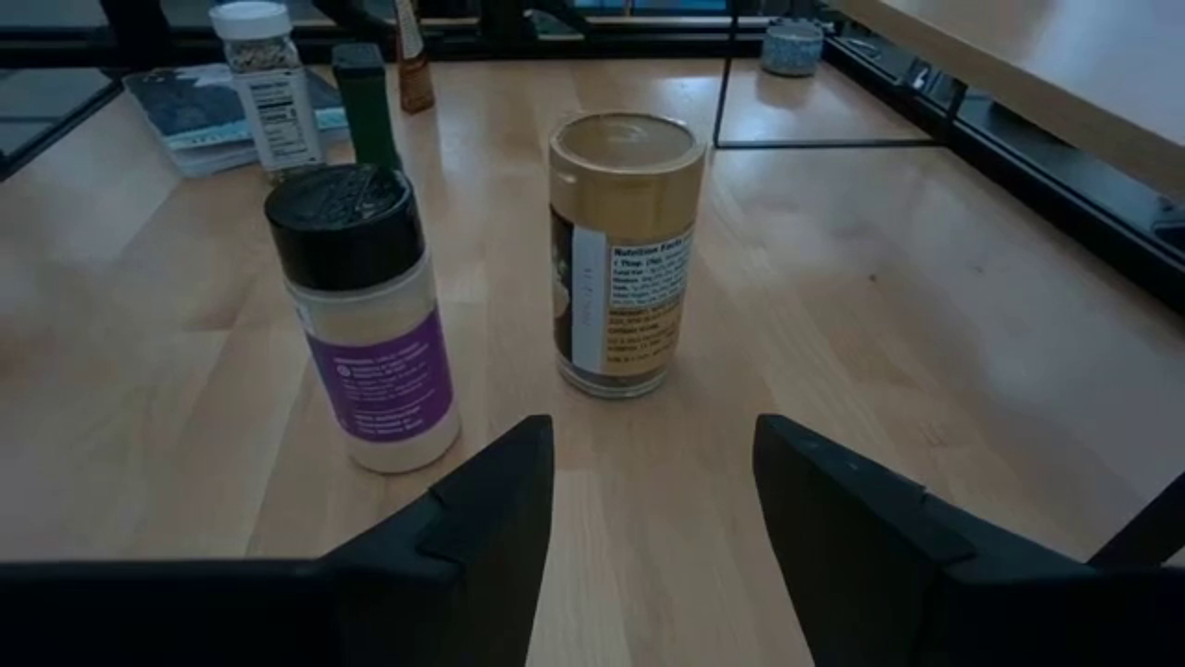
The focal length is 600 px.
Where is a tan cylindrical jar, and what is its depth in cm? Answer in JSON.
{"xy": [626, 258], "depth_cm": 22.7}
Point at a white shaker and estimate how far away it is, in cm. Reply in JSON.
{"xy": [367, 317], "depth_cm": 18.9}
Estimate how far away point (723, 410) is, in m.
0.273
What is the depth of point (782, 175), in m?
0.461
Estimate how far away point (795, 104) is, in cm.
57.8
